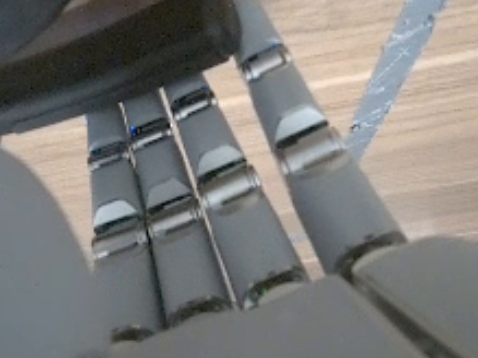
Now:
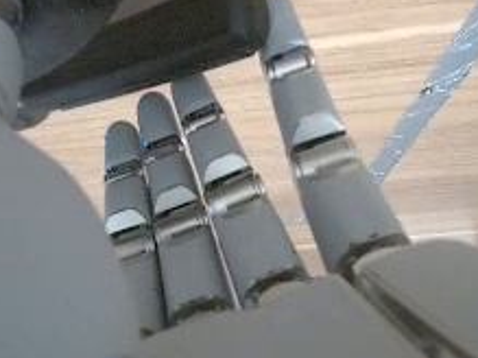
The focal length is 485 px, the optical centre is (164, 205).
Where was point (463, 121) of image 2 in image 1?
[396, 148]
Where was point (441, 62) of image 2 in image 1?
[361, 103]
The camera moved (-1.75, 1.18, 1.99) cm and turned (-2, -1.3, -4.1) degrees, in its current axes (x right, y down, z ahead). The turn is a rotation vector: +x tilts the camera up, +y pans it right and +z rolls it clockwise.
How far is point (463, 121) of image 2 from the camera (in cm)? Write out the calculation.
In image 1: (396, 148)
Lens distortion: small, but non-square pixels can throw off triangulation
Depth by eye ≈ 27.8 cm
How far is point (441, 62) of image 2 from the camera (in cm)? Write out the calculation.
In image 1: (361, 103)
Lens distortion: small, but non-square pixels can throw off triangulation
Depth by eye ≈ 22.4 cm
